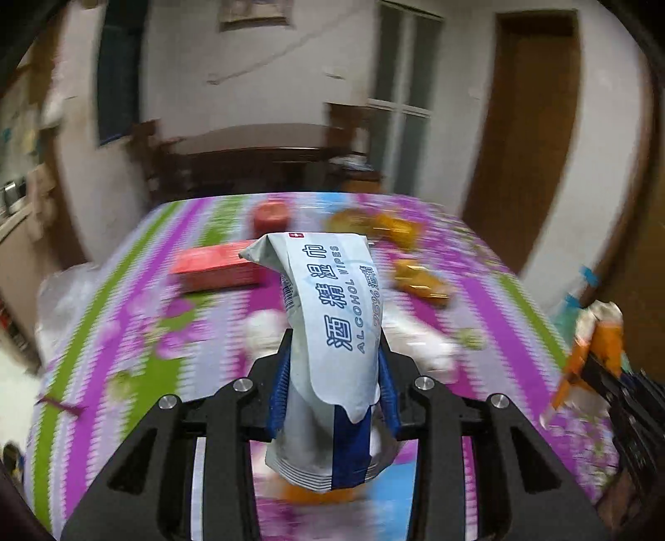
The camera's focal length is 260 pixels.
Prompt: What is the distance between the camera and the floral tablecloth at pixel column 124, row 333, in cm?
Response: 23.4 centimeters

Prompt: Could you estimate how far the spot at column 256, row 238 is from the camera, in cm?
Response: 39.7 centimeters

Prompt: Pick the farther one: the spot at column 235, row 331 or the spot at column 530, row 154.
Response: The spot at column 530, row 154

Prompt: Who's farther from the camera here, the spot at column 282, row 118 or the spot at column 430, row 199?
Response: The spot at column 430, row 199

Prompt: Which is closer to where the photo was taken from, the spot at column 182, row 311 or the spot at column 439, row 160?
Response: The spot at column 182, row 311

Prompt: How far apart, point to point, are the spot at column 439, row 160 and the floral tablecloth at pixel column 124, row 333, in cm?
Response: 275.7 centimeters

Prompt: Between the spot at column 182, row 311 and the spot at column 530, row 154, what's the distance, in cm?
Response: 217.1 centimeters

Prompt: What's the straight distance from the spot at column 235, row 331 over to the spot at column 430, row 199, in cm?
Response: 271.7 centimeters

